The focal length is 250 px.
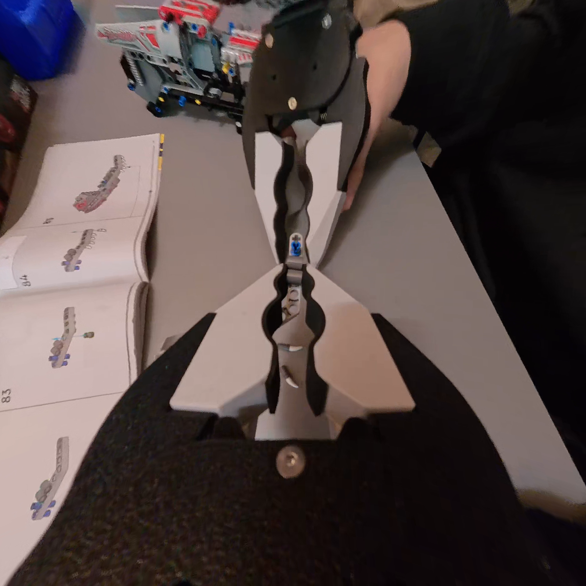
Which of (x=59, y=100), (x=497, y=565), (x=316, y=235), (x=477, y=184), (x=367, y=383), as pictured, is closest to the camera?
(x=497, y=565)

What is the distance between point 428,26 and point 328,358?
0.249 m

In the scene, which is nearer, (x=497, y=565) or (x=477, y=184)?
(x=497, y=565)

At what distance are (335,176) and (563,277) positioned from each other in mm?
183

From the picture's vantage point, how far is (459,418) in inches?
2.44

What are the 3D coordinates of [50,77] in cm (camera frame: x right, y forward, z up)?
(-32.6, 33.0, 28.9)

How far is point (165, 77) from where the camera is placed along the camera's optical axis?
0.272 meters

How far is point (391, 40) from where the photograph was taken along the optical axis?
17.5cm

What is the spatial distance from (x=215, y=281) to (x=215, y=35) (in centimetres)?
24.7

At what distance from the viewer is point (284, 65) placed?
6.27 inches

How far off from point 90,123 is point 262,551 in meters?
0.431

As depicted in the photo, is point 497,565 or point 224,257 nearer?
point 497,565

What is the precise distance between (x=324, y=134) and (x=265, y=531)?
18.9 cm

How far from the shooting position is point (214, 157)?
0.274 metres

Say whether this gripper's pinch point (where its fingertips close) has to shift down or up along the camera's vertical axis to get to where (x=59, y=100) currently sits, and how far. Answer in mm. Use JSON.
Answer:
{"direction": "up", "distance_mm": 232}

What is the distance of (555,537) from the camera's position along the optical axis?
147 mm

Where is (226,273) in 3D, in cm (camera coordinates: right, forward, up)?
(-6.0, 22.2, 1.7)

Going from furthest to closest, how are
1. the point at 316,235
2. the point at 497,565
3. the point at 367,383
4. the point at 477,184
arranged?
the point at 477,184 > the point at 316,235 > the point at 367,383 > the point at 497,565

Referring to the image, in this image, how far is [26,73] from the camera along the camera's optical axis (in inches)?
12.61

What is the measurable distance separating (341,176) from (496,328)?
0.566 feet

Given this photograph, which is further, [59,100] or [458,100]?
[59,100]

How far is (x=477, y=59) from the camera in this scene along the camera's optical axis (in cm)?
19.0

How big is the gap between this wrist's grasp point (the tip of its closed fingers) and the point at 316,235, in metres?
0.046

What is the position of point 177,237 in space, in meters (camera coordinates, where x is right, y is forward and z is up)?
(-0.111, 0.236, 0.053)

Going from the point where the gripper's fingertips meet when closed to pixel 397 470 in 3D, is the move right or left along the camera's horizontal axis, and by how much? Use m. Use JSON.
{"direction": "right", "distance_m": 0.021}

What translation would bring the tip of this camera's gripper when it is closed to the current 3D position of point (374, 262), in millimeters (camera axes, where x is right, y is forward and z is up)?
(74, 70, 13)

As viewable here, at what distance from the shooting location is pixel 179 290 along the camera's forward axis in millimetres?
217
